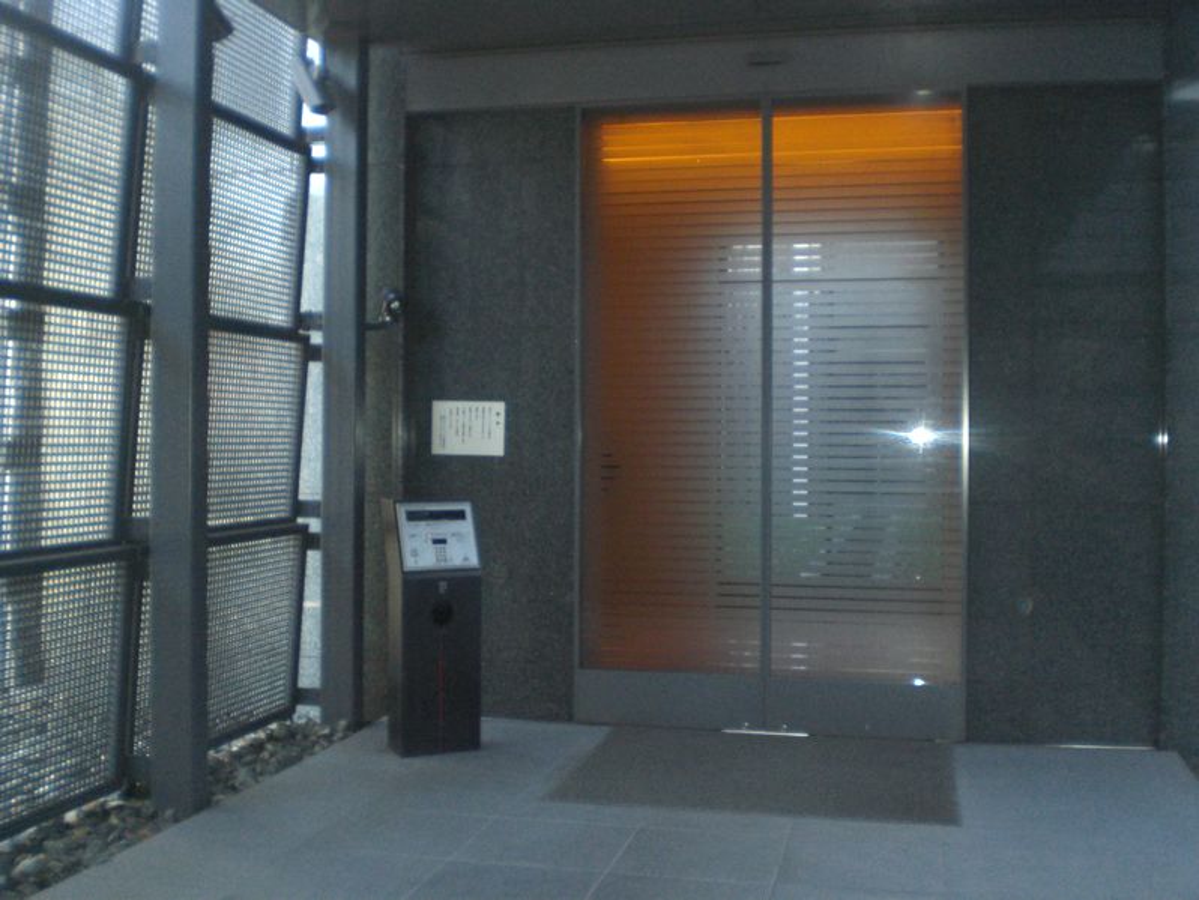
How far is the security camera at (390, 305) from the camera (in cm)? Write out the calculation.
Edge pixels: (390, 289), (390, 324)
Real size ≈ 18.2 cm
Apparent size = 324 - 289 = 35 px
Focal length ≈ 1310 px
Depth = focal length · real size / apparent size = 1310 · 18.2 / 35 = 681.2 cm
